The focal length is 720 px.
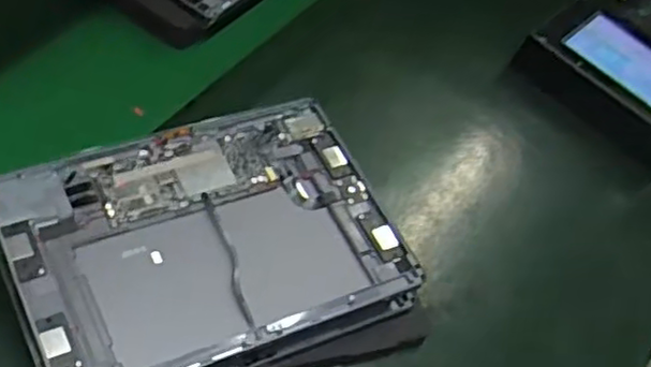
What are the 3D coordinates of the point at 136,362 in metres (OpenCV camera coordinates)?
(-0.111, 0.105, 0.403)

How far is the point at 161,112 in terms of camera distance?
589 millimetres

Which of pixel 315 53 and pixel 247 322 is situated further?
pixel 315 53

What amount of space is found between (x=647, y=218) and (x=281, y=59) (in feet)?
1.151

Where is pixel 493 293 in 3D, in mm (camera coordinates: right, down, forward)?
(121, 83, 559)

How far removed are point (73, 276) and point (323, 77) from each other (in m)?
0.317

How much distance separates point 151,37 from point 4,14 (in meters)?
0.230

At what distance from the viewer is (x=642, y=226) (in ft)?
2.265

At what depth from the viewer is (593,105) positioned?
0.876 metres

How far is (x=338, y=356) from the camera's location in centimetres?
48.4

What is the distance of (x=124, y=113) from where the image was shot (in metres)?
0.583

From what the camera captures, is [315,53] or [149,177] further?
[315,53]

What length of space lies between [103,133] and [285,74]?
17.2 cm

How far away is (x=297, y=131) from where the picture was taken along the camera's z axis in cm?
54.8

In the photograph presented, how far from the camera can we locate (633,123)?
82.1 cm

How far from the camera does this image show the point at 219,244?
0.472 m

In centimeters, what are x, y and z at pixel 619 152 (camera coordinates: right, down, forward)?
(30.0, -2.8, 83.2)

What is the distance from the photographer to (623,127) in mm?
833

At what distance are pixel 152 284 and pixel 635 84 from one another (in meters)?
0.490

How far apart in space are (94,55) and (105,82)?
3.2 cm
